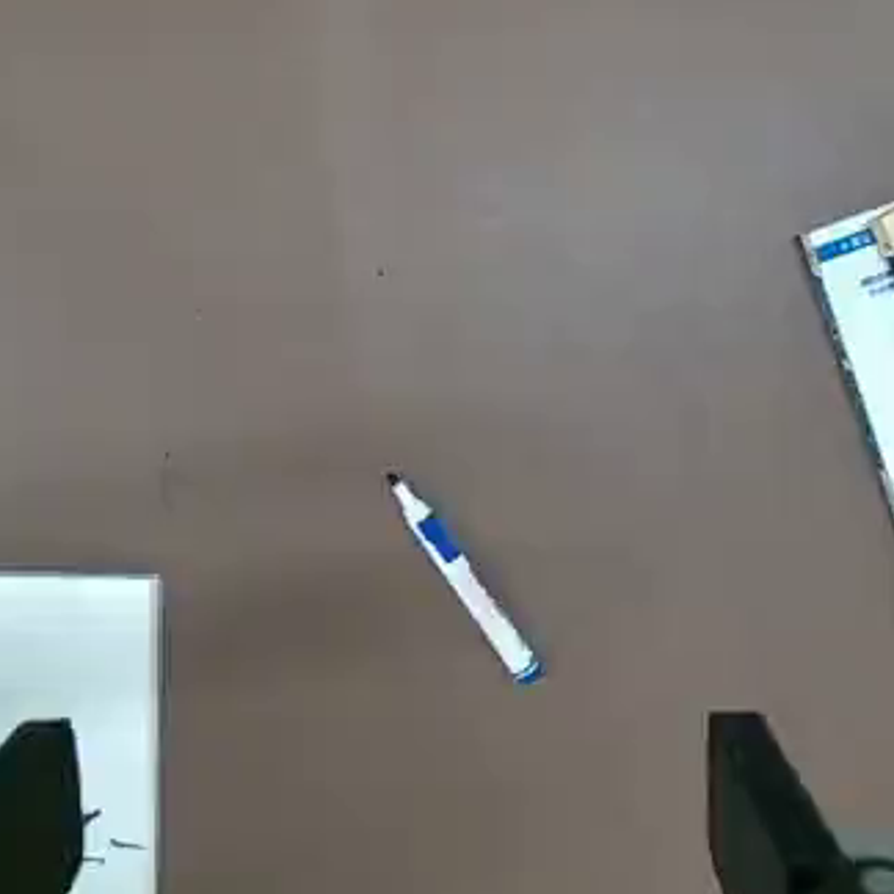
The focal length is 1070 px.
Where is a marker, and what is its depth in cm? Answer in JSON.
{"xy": [464, 580], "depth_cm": 58.3}
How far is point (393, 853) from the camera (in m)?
0.597
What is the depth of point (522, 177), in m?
0.589
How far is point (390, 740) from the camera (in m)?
0.596
